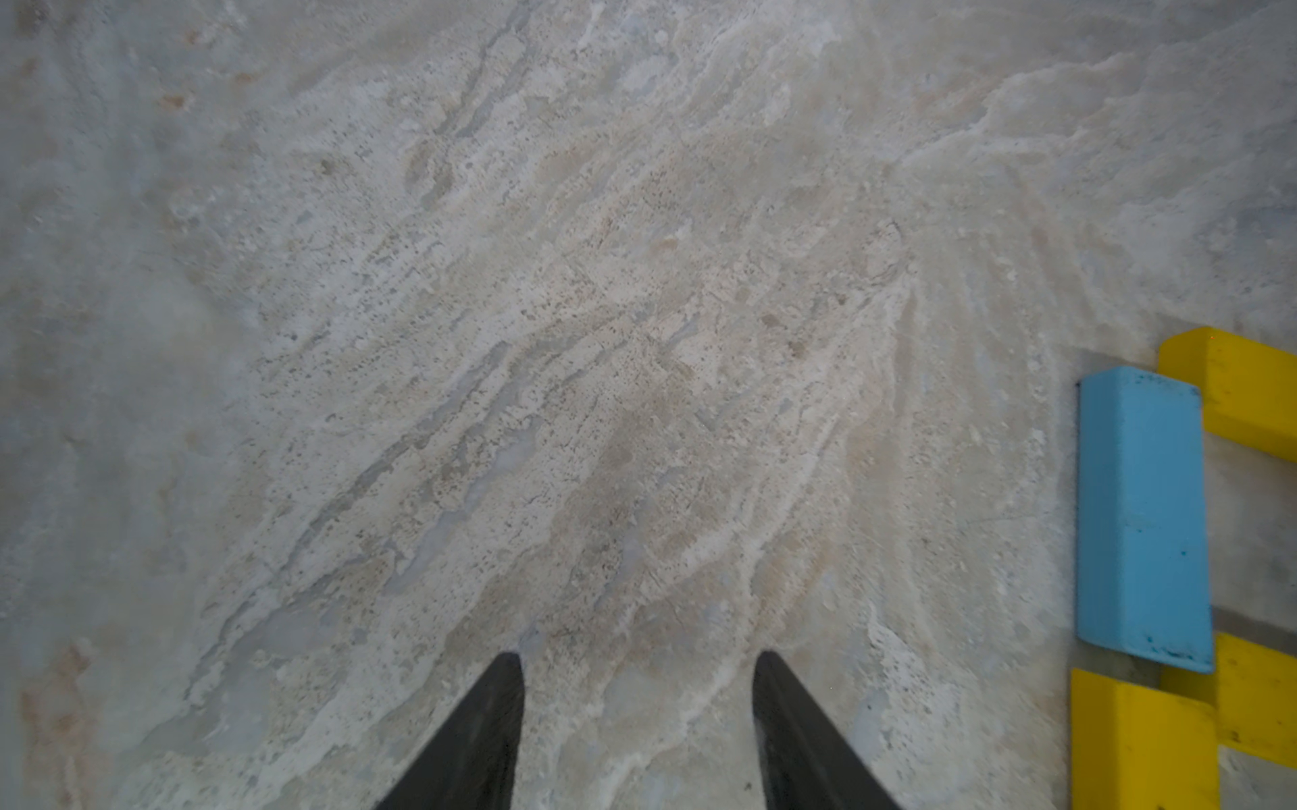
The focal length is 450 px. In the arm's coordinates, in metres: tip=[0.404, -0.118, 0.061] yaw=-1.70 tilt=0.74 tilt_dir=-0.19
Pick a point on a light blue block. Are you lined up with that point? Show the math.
Light blue block: pixel (1141, 510)
Spot straight below the gripper: (630, 629)
Offset right in the picture ≈ 0.162 m
Offset up in the picture ≈ 0.033 m
Picture right, in the arm's axes = (cos(yaw), sin(yaw)) = (cos(-1.70), sin(-1.70)) = (-0.129, -0.992)
Picture up, in the arm's axes = (-sin(yaw), cos(yaw)) = (0.992, -0.129)
Move = offset right * picture right + offset up * picture up = 0.162 * (-0.129, -0.992) + 0.033 * (0.992, -0.129) = (0.012, -0.165) m
Goal = tip + move = (0.404, -0.118) + (0.012, -0.165) = (0.416, -0.283) m
Distance to move = sqrt(0.012^2 + (-0.165)^2) = 0.165 m
Lined up (within 0.02 m)? 0.165 >= 0.02, so no
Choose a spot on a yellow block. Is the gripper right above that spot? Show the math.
Yellow block: pixel (1141, 732)
Spot straight below the gripper: (630, 629)
Offset right in the picture ≈ 0.146 m
Offset up in the picture ≈ -0.025 m
Picture right, in the arm's axes = (cos(yaw), sin(yaw)) = (cos(-1.70), sin(-1.70)) = (-0.129, -0.992)
Picture up, in the arm's axes = (-sin(yaw), cos(yaw)) = (0.992, -0.129)
Move = offset right * picture right + offset up * picture up = 0.146 * (-0.129, -0.992) + (-0.025) * (0.992, -0.129) = (-0.044, -0.142) m
Goal = tip + move = (0.404, -0.118) + (-0.044, -0.142) = (0.360, -0.260) m
Distance to move = sqrt((-0.044)^2 + (-0.142)^2) = 0.149 m
Lined up (within 0.02 m)? 0.149 >= 0.02, so no
